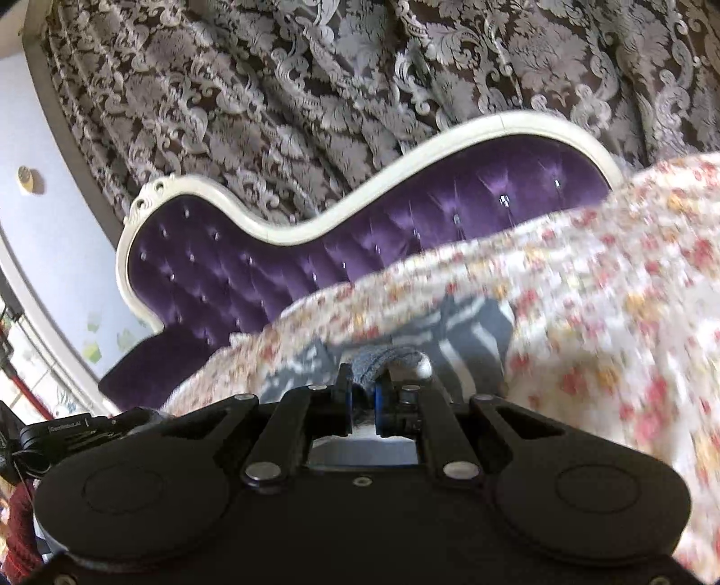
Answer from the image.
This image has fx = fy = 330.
**Question:** What's the distance to the striped garment at <468, 333> from the camera position?
[A] 38 cm
[B] 110 cm
[C] 65 cm
[D] 22 cm
**Answer:** [A]

**Question:** What depth does the camera see the floral bedspread at <607, 293> at?
[A] 14 cm
[B] 3 cm
[C] 6 cm
[D] 30 cm
**Answer:** [D]

**Question:** Which has the larger depth value, the spot at <621, 315> or the spot at <363, 47>?
[A] the spot at <363, 47>
[B] the spot at <621, 315>
**Answer:** [A]

**Question:** Camera-to-spot at <465, 300> range?
[A] 87 cm
[B] 44 cm
[C] 171 cm
**Answer:** [B]

**Question:** Not the pixel distance, the real one: how far is the floral bedspread at <607, 293> from the striped garment at <468, 333>?
[A] 17 cm
[B] 121 cm
[C] 33 cm
[D] 63 cm
**Answer:** [A]

